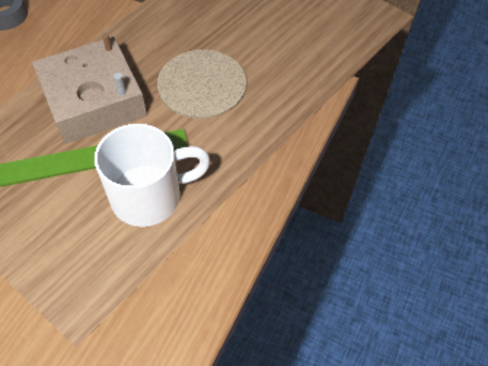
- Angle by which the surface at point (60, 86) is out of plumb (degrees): 90
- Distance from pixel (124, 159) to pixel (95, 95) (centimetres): 9.1
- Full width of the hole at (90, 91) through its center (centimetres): 2.8
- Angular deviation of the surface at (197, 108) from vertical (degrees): 88
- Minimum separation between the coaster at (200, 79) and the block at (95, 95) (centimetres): 2.3
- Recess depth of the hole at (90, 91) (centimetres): 1.0
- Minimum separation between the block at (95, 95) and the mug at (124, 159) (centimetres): 6.1
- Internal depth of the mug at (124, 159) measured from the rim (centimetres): 6.4
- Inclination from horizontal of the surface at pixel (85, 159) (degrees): 1
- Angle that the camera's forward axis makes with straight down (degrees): 34
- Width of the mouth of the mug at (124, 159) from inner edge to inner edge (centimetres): 6.7
